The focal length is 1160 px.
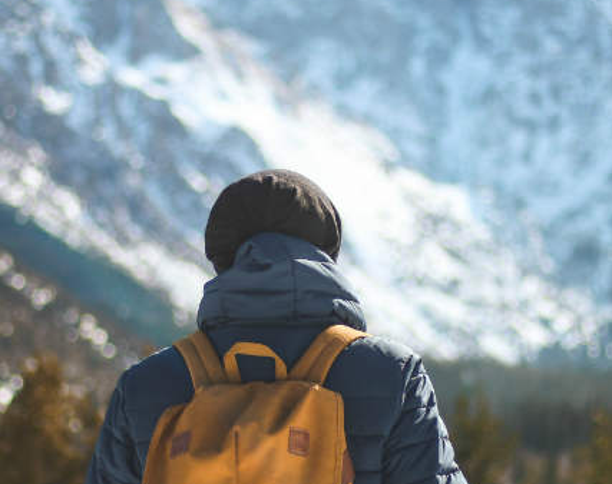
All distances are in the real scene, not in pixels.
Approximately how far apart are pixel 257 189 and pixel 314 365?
560 millimetres

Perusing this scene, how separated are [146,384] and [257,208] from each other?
0.60 metres

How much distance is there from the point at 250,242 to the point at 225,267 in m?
0.22

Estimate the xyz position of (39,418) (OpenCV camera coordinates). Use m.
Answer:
(-5.64, 3.75, 24.21)

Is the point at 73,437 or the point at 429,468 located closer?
the point at 429,468

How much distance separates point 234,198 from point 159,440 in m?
0.74

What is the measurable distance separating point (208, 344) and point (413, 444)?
643 millimetres

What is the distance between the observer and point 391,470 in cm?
321

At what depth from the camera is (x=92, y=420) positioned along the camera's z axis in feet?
78.4

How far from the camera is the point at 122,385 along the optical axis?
130 inches

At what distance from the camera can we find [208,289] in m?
3.27

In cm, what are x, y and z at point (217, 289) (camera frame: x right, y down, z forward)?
(-25, 14, 324)

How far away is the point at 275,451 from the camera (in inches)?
117

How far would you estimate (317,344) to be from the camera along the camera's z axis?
3196mm

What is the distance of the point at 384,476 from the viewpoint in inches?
127

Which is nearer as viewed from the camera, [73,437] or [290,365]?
[290,365]

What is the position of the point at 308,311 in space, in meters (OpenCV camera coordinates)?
(0.01, 0.20, 3.23)

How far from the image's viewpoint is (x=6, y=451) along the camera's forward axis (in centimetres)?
2433

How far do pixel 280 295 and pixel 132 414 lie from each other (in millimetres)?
546

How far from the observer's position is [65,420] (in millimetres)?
24730
